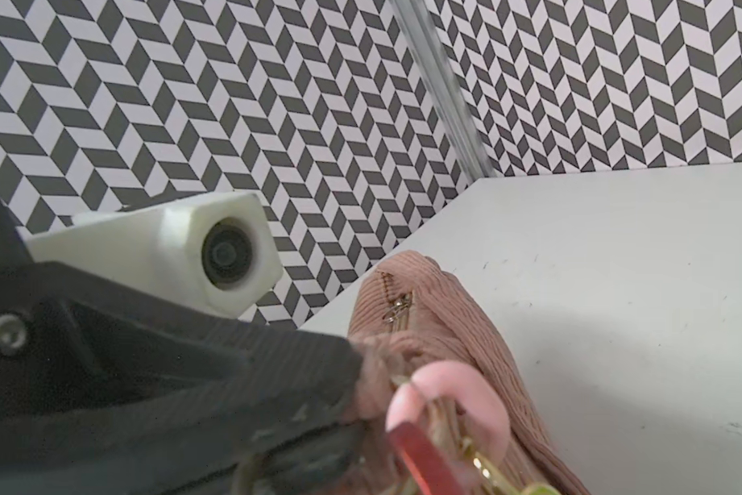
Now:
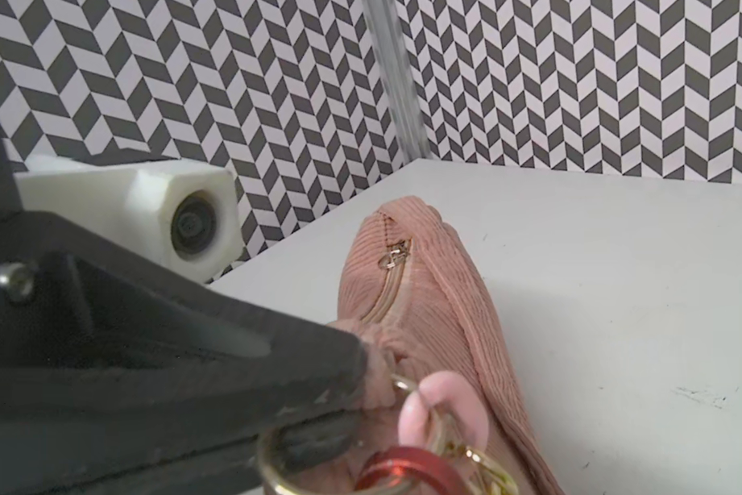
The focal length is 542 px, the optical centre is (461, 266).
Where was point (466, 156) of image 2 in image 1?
[527, 168]
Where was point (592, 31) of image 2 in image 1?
[630, 16]
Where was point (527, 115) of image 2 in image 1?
[578, 117]
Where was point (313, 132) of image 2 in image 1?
[372, 171]
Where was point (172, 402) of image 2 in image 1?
moved
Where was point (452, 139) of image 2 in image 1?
[510, 152]
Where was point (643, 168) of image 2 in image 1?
[710, 154]
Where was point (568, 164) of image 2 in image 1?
[628, 161]
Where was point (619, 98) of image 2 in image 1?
[670, 82]
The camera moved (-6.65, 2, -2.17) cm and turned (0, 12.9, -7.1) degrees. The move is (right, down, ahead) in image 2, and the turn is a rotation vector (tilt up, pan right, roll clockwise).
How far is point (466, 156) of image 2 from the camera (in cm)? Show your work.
In image 1: (527, 168)
Lens distortion: small
With the camera's turn undone = (527, 168) rotated by (0, -12.9, 7.1) degrees = (416, 170)
Disparity in x = 416 - 466 = -50 px
Pixels from centre = 416 - 461 = -45 px
Depth = (focal length * move right - pixels from centre * move ahead) / disparity = (542 * (-6.65) - (-45) * (-2.17)) / (-50) = (-3604.3 - 97.65) / (-50) = -3701.95 / (-50) = 74.0 cm
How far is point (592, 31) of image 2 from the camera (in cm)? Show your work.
In image 1: (630, 16)
Lens distortion: small, but non-square pixels can throw off triangulation
Depth ~ 55.1 cm
